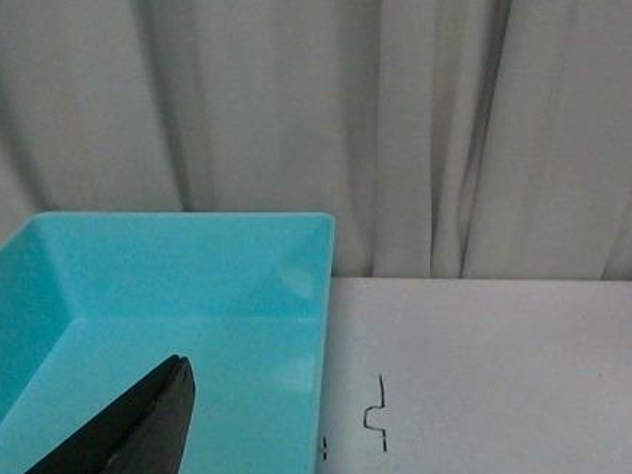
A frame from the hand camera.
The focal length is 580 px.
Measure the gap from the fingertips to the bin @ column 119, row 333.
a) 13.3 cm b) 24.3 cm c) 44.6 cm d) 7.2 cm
c)
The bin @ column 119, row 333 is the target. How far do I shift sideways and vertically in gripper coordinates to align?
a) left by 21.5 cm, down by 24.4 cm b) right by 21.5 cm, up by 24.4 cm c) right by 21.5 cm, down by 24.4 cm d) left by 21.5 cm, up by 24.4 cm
a)
